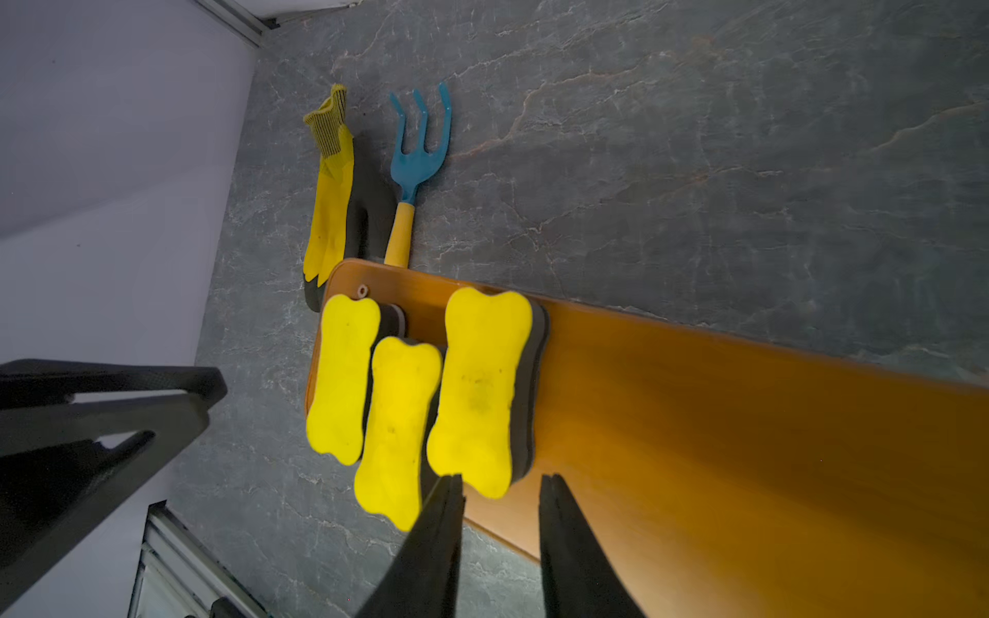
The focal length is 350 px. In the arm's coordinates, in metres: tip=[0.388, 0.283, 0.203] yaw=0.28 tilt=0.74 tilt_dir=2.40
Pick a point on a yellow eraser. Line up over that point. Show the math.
Yellow eraser: at (407, 365)
Going straight down, the gripper lands at: (551, 454)
Error right in the picture ≈ -0.055 m
Error up in the picture ≈ 0.032 m
Picture right, in the arm's axes = (cos(yaw), sin(yaw)) = (cos(0.28), sin(0.28)) = (0.961, 0.276)
Picture up, in the arm's axes = (-sin(yaw), cos(yaw)) = (-0.276, 0.961)
Move = error right * picture right + error up * picture up = -0.055 * (0.961, 0.276) + 0.032 * (-0.276, 0.961) = (-0.062, 0.016) m
New position = tip + move = (0.388, 0.283) + (-0.062, 0.016) = (0.326, 0.299) m
Distance to move = sqrt((-0.062)^2 + 0.016^2) = 0.064 m
Lined up already (within 0.02 m)? 0.064 >= 0.02, so no
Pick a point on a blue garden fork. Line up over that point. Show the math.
Blue garden fork: at (413, 166)
Going straight down, the gripper lands at: (551, 454)
Error right in the picture ≈ -0.185 m
Error up in the picture ≈ 0.220 m
Picture right, in the arm's axes = (cos(yaw), sin(yaw)) = (cos(0.28), sin(0.28)) = (0.961, 0.276)
Picture up, in the arm's axes = (-sin(yaw), cos(yaw)) = (-0.276, 0.961)
Move = error right * picture right + error up * picture up = -0.185 * (0.961, 0.276) + 0.220 * (-0.276, 0.961) = (-0.239, 0.160) m
New position = tip + move = (0.388, 0.283) + (-0.239, 0.160) = (0.149, 0.443) m
Distance to move = sqrt((-0.239)^2 + 0.160^2) = 0.288 m
Lined up already (within 0.02 m)? 0.288 >= 0.02, so no
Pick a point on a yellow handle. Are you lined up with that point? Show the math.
Yellow handle: at (399, 241)
Going straight down, the gripper lands at: (551, 454)
Error right in the picture ≈ -0.193 m
Error up in the picture ≈ 0.142 m
Picture right, in the arm's axes = (cos(yaw), sin(yaw)) = (cos(0.28), sin(0.28)) = (0.961, 0.276)
Picture up, in the arm's axes = (-sin(yaw), cos(yaw)) = (-0.276, 0.961)
Move = error right * picture right + error up * picture up = -0.193 * (0.961, 0.276) + 0.142 * (-0.276, 0.961) = (-0.225, 0.083) m
New position = tip + move = (0.388, 0.283) + (-0.225, 0.083) = (0.163, 0.366) m
Distance to move = sqrt((-0.225)^2 + 0.083^2) = 0.240 m
Lined up (within 0.02 m)? 0.240 >= 0.02, so no
